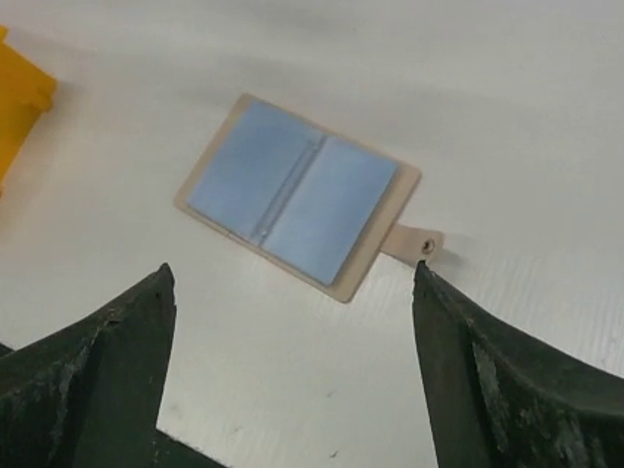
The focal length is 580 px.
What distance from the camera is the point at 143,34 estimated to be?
1.656 ft

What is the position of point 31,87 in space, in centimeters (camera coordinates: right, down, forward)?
(-24.0, -12.5, 48.8)

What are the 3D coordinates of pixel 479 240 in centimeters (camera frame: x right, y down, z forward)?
(10.7, 0.4, 36.9)

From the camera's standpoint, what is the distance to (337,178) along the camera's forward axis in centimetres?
40.8

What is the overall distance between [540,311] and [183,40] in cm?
35.6

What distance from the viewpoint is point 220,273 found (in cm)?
41.7

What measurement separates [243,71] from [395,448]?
0.988ft

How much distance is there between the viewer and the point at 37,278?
46.4 cm

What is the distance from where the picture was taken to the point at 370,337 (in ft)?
1.224

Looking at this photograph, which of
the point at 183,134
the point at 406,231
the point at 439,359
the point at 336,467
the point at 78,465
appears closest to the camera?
the point at 78,465

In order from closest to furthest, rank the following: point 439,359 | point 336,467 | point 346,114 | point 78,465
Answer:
point 78,465 → point 439,359 → point 336,467 → point 346,114

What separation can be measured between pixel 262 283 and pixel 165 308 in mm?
264

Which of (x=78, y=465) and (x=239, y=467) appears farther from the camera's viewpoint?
(x=239, y=467)

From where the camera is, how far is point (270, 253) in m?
0.408

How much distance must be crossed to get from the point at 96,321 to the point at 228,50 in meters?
0.398

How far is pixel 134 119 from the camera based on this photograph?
47.9 cm

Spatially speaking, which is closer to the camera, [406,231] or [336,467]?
[336,467]

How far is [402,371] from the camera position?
362mm

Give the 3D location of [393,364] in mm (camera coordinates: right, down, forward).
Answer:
(51, 81, 364)

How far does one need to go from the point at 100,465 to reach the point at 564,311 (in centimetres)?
30.6

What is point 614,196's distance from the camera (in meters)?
0.352

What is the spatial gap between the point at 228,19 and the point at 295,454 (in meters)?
0.344

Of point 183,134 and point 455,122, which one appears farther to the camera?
point 183,134
